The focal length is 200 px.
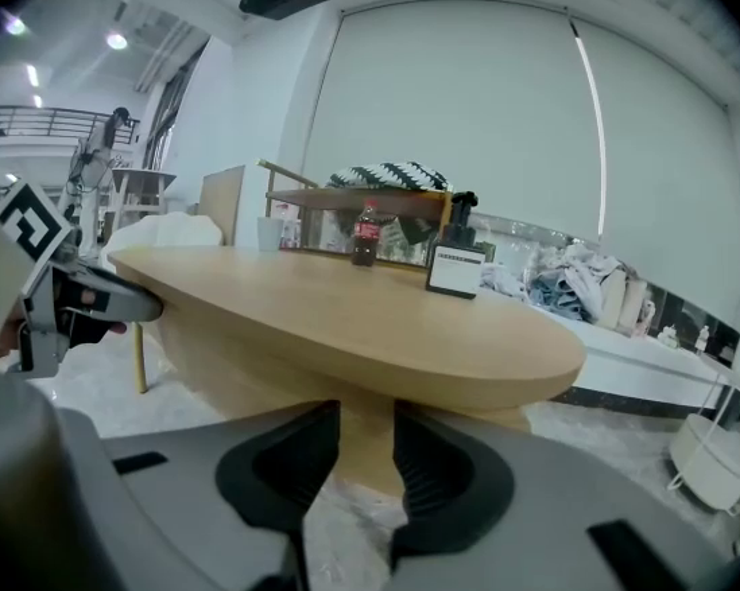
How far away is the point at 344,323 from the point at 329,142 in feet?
4.660

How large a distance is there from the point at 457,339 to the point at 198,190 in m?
2.255

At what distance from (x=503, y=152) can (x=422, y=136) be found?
1.366ft

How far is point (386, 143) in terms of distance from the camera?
987mm

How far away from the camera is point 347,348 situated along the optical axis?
8.5 centimetres

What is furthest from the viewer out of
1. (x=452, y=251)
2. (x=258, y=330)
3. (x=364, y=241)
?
(x=364, y=241)

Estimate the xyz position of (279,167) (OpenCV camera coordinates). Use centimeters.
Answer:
(-36.5, -52.5, 72.2)

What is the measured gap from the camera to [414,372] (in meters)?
0.076

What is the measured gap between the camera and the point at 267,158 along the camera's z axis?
3.477ft

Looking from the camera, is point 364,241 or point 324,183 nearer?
point 364,241

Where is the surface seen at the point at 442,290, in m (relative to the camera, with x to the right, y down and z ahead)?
(0.093, -0.007, 0.254)

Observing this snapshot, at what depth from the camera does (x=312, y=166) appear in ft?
3.868

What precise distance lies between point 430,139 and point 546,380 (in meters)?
1.209

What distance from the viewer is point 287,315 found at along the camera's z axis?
10.9 cm

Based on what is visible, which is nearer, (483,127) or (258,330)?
(258,330)

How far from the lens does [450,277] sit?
0.815ft

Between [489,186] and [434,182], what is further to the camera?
[489,186]

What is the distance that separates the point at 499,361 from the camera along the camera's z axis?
0.095 metres

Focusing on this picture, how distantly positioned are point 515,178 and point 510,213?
0.589ft

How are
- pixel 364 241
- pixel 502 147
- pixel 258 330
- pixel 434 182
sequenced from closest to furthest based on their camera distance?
pixel 258 330
pixel 364 241
pixel 434 182
pixel 502 147

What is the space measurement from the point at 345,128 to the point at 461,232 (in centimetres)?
126.8

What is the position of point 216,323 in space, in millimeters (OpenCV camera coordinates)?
(-105, 18, 120)

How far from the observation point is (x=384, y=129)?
97.5 cm
